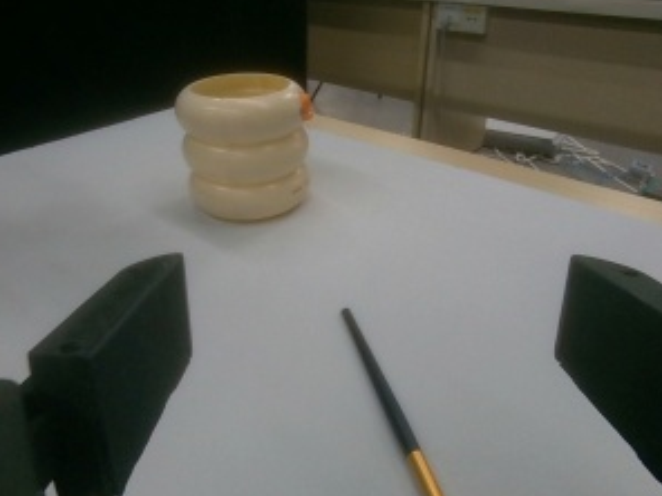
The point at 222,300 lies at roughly 31.2 centimeters from the camera.
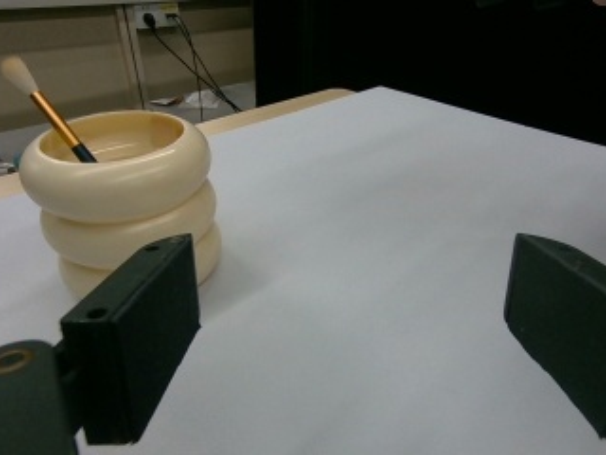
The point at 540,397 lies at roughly 21.3 centimeters from the camera.
